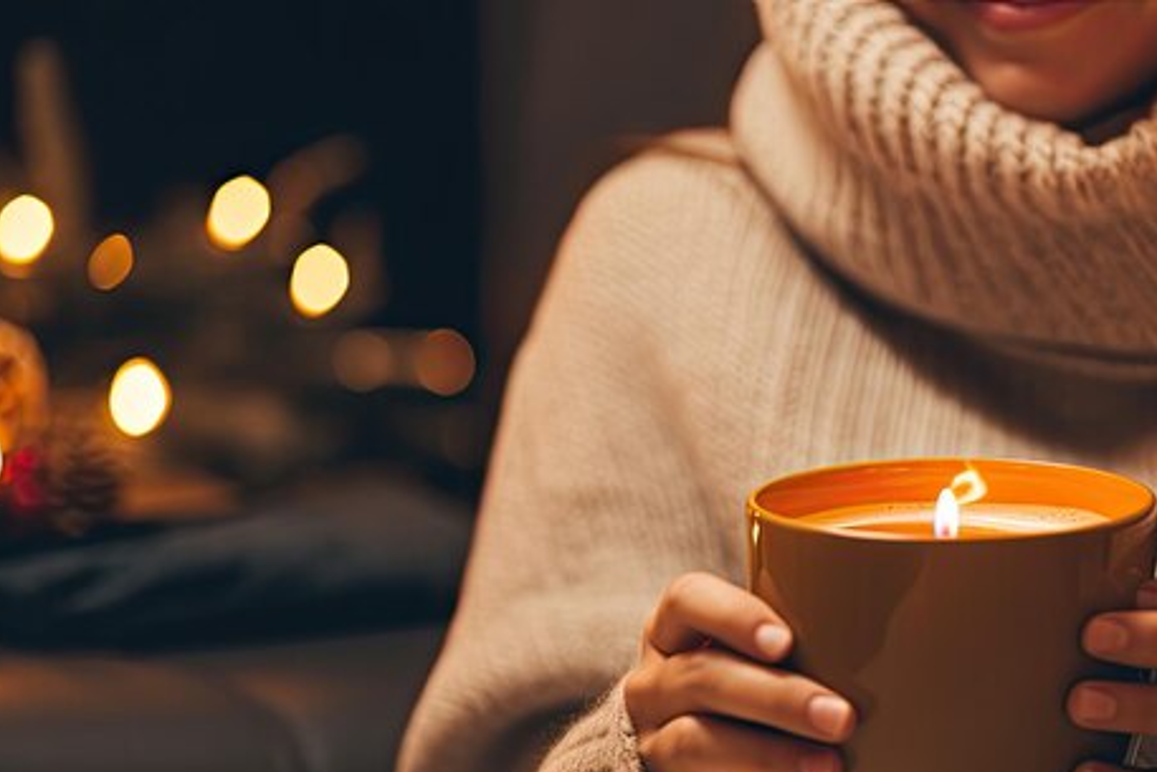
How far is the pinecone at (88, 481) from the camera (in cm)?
153.9
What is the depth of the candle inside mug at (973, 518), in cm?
62.3
